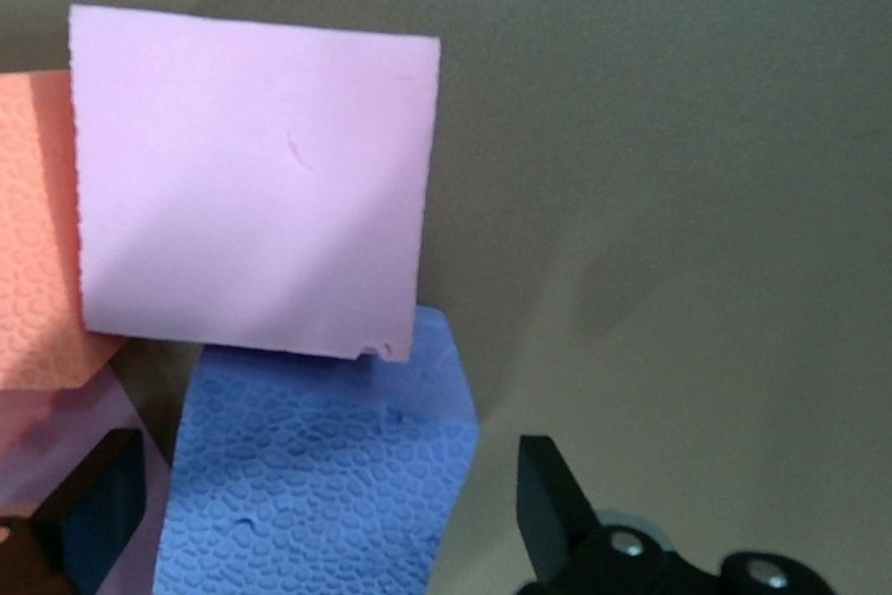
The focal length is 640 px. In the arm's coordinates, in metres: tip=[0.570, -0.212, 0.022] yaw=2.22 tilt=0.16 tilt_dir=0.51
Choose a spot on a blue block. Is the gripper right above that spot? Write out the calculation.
Blue block: pixel (322, 477)
Going straight down, the gripper lands at: (331, 467)
Offset right in the picture ≈ 0.001 m
Offset up in the picture ≈ 0.019 m
Picture right, in the arm's axes = (cos(yaw), sin(yaw)) = (cos(2.22), sin(2.22)) = (-0.605, 0.797)
Picture up, in the arm's axes = (-sin(yaw), cos(yaw)) = (-0.797, -0.605)
Move = offset right × picture right + offset up × picture up = 0.001 × (-0.605, 0.797) + 0.019 × (-0.797, -0.605) = (-0.016, -0.011) m
Goal = tip + move = (0.570, -0.212) + (-0.016, -0.011) = (0.554, -0.223) m
Length of the move = √((-0.016)² + (-0.011)²) = 0.019 m
Lined up (within 0.02 m)? 0.019 < 0.02, so yes
